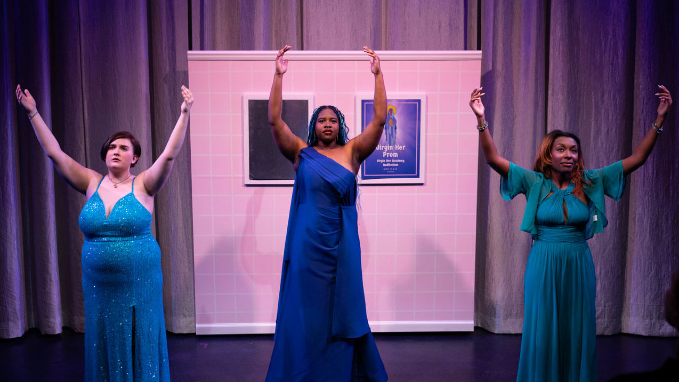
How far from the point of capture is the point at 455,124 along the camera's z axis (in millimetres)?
3637

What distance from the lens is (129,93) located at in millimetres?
3883

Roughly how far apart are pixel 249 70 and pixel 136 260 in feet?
5.85

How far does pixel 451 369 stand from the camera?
3.21m

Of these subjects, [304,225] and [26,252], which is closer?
[304,225]

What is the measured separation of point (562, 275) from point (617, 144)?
2.04m

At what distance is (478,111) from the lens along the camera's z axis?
254cm

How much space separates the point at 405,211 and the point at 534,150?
1.34 m

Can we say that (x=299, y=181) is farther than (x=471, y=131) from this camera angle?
No

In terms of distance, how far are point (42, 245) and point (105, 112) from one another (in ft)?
4.01

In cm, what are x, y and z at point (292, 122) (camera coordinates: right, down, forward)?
(-36, -53, 357)

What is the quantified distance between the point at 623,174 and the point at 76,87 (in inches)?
161

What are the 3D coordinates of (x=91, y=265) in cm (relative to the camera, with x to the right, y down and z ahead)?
(-127, 38, 235)

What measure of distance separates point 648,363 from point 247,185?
327 cm

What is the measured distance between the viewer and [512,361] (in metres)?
3.37

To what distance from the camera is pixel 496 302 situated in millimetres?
4008

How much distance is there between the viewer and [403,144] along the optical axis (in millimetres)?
3617

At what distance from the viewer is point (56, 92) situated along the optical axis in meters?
3.94

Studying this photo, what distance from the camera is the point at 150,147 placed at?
391 centimetres

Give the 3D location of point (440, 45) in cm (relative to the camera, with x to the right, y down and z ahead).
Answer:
(88, -127, 402)

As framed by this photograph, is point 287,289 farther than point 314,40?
No
